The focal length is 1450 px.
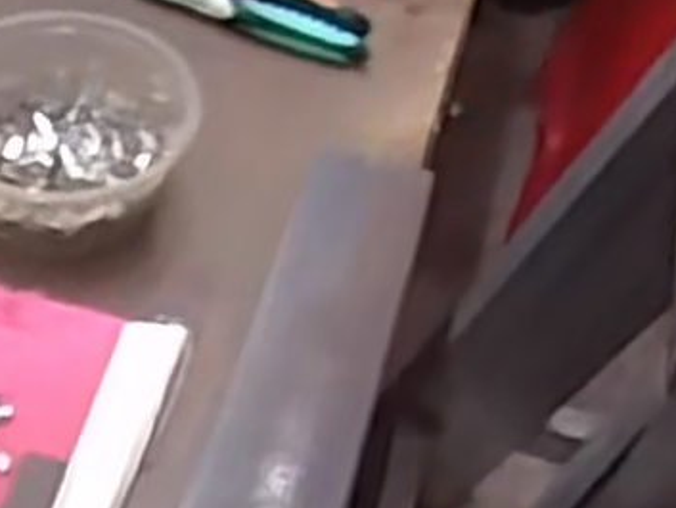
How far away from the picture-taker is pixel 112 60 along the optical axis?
580 mm

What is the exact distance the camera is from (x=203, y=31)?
65.2 cm

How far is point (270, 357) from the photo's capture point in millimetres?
519

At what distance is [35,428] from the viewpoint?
484 millimetres

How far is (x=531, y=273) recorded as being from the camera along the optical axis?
1024 millimetres

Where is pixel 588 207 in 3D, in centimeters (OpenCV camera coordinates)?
(15.2, -3.0, 94.6)

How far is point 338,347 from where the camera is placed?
0.54 metres

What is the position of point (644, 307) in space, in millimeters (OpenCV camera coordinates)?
(205, 34, 1062)

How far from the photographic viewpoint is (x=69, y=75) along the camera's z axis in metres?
0.58

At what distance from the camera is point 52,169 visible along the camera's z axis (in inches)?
22.07

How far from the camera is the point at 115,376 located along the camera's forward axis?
0.50 metres

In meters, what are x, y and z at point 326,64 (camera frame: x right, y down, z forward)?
(-0.005, -0.084, 0.650)

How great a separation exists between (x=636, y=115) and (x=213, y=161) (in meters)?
0.39
